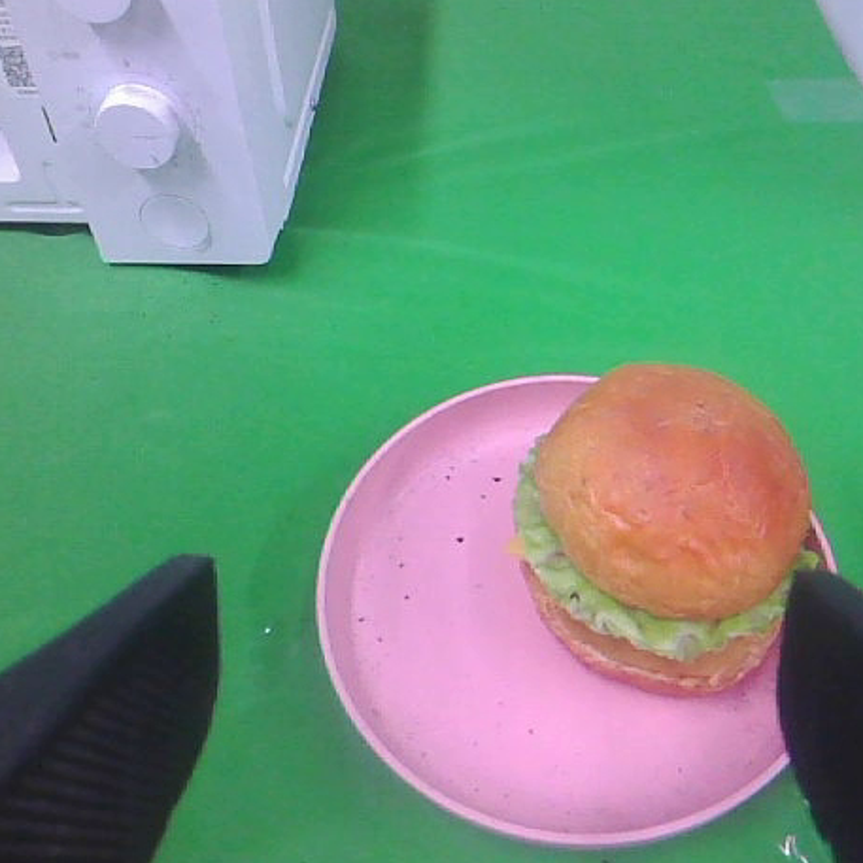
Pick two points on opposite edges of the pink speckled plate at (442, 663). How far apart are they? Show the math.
True span ~ 19.1 cm
Edge pixels: (393, 437), (673, 835)
Span in pixels = sqrt((673 - 393)**2 + (835 - 437)**2) = 487 px
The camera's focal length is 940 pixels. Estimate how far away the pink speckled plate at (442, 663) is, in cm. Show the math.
Distance = focal length * true span / span in pixels = 940 * 19.1 / 487 = 36.9 cm
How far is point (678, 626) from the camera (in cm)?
33.2
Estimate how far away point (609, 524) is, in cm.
32.2
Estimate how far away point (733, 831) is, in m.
0.337
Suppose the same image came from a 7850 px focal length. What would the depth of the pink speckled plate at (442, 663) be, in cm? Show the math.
Distance = focal length * true span / span in pixels = 7850 * 19.1 / 487 = 307.9 cm
